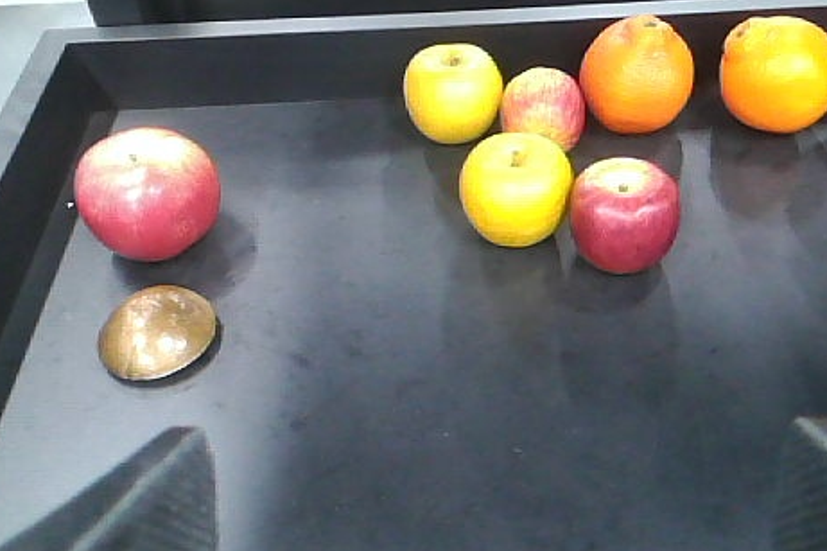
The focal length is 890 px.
Moving sideways at a steady speed, the orange seen at (635,74) would exit the picture quickest by heading which way, right or left?
Answer: right
Which half of the picture (left or right) would you mask so that the orange seen at (635,74) disappears?
Answer: right
